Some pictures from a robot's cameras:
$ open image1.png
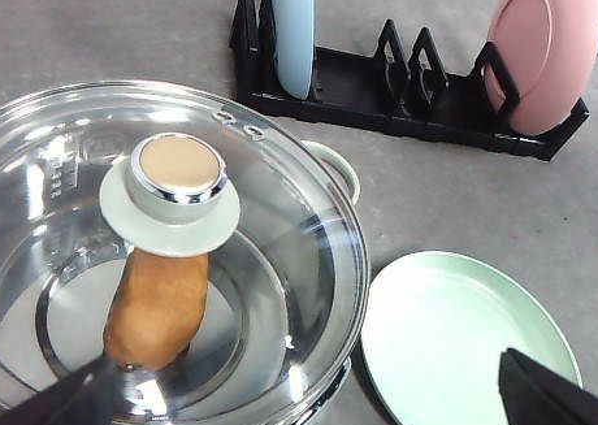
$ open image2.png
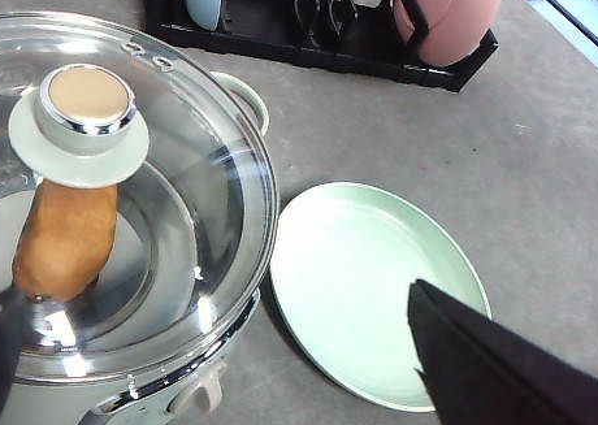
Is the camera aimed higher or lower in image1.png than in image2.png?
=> higher
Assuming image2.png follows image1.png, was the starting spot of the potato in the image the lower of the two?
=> yes
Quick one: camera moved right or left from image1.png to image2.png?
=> right
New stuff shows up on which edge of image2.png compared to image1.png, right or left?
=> right
